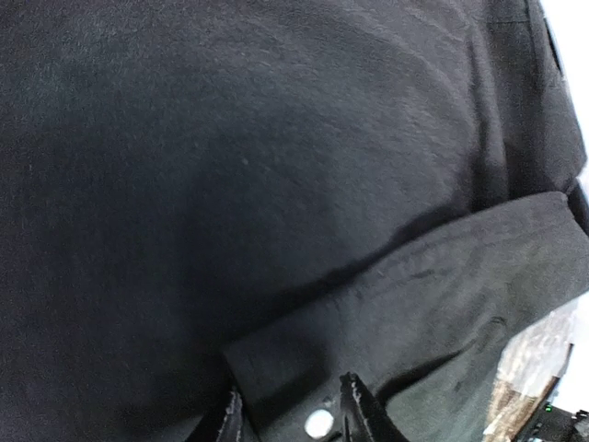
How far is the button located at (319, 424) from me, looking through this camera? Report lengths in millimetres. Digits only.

108

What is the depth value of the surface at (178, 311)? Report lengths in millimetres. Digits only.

83

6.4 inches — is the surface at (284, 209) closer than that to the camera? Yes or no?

yes

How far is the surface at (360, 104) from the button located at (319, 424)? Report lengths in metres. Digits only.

0.125

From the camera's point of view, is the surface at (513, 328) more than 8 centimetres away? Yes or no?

yes

